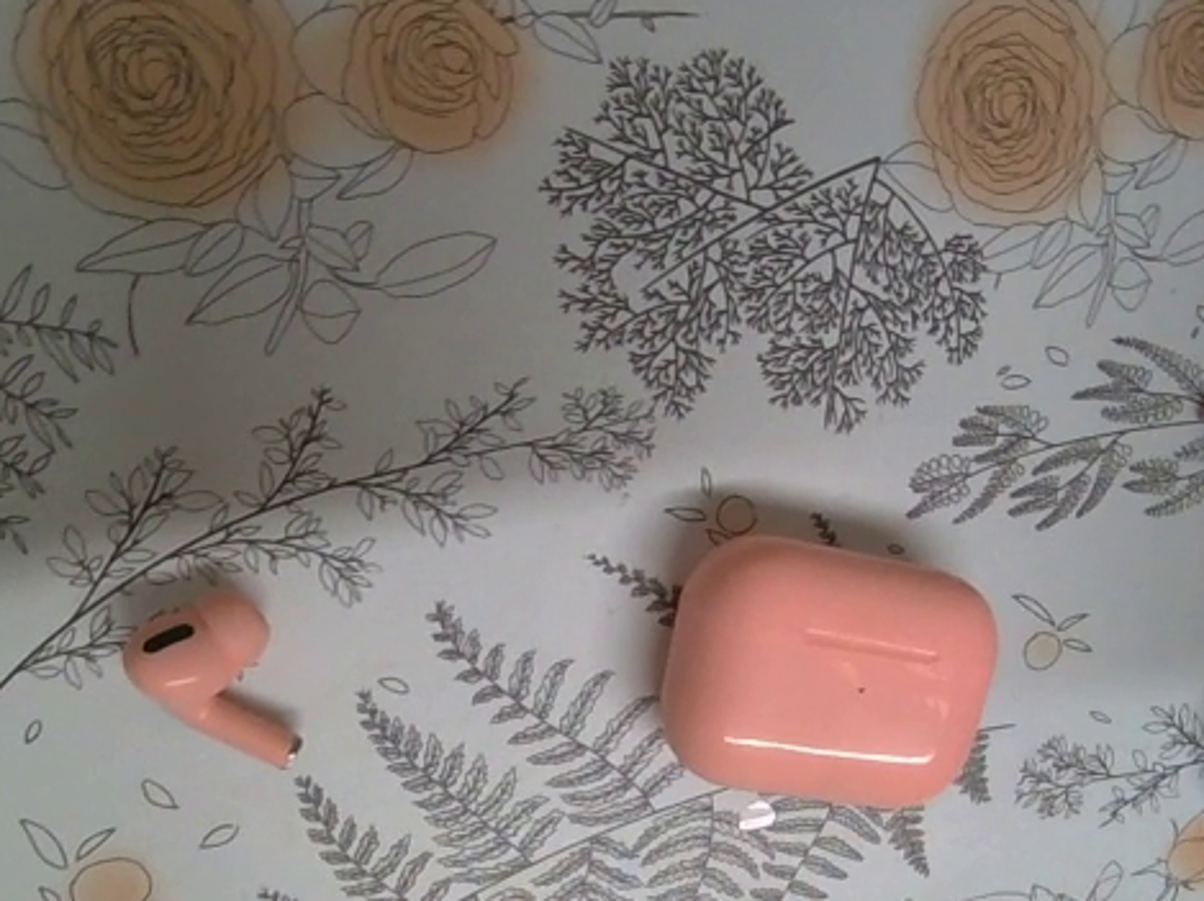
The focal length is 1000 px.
Query: Checking: how far is the pink charging case from my camera right now? Round it.
Result: From the look of it, the pink charging case is 0.17 meters from the camera.
Query: Does the pink charging case stretch wider than 0.077 meters?
Result: no
